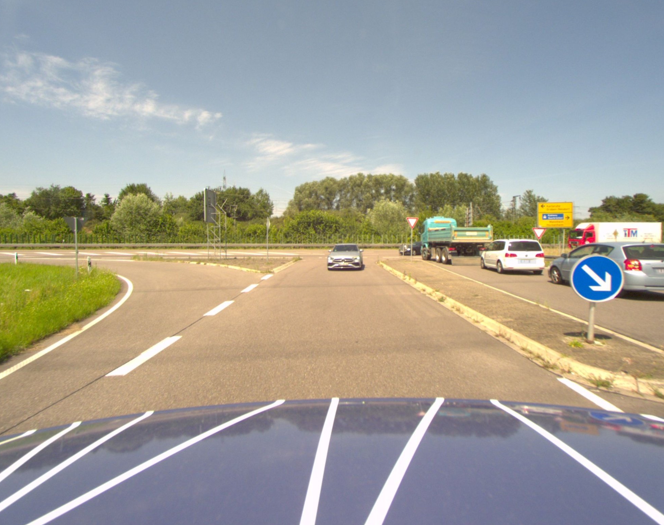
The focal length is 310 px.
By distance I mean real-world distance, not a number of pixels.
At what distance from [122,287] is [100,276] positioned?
4.69ft

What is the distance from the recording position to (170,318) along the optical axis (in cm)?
729

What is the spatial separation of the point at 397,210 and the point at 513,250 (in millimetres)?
30805

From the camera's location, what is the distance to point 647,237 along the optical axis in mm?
35079

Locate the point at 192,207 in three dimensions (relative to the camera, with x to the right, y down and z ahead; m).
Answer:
(-32.31, -12.90, 71.55)

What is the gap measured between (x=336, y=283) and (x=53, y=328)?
8.20 meters

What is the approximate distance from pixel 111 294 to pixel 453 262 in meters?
17.4

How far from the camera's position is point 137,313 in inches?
312

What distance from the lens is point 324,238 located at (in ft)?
141

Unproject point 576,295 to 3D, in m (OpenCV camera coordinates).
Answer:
(3.12, 0.41, 3.94)

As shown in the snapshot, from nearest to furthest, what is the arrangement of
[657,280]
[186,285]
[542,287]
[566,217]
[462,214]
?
[657,280]
[542,287]
[186,285]
[566,217]
[462,214]

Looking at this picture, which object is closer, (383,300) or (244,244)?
(383,300)

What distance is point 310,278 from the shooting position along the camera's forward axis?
44.8 feet

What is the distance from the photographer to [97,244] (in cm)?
3921

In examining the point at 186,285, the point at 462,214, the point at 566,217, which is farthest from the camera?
the point at 462,214

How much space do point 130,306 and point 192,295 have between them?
1743 millimetres

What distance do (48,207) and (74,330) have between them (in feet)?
282

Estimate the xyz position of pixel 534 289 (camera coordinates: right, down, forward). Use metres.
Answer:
(6.72, 0.88, 10.21)

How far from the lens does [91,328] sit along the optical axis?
6655 millimetres

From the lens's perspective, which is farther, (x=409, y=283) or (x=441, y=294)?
(x=409, y=283)

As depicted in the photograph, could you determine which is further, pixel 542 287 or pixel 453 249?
pixel 453 249

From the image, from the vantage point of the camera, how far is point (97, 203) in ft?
245

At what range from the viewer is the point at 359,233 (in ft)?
143
